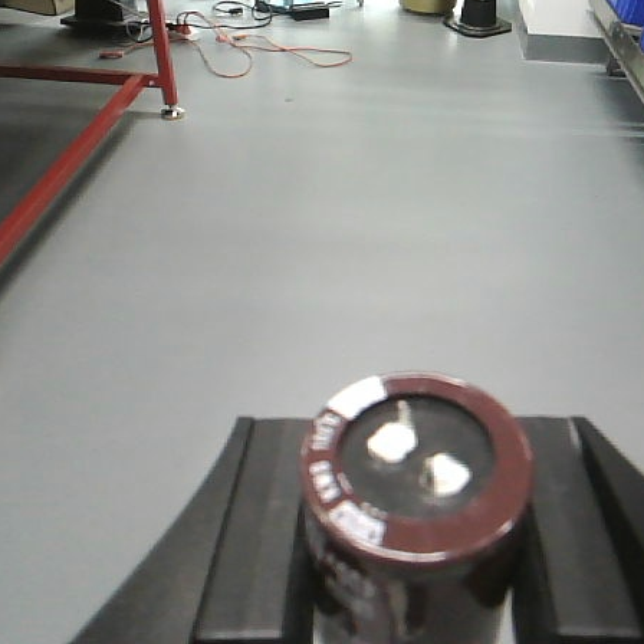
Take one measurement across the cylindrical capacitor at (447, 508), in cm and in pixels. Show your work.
True span ≈ 2.9 cm
Edges: (306, 508), (525, 508)
Span in the image = 525 − 306 = 219 px
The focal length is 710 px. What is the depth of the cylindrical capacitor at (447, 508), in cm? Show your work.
Depth = focal length × true span / span in the image = 710 × 2.9 / 219 = 9.4 cm
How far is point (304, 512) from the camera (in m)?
0.098
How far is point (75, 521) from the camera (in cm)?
126.4
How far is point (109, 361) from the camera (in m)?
1.577
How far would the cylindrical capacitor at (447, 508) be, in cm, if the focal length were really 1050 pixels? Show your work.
Depth = focal length × true span / span in the image = 1050 × 2.9 / 219 = 13.9 cm
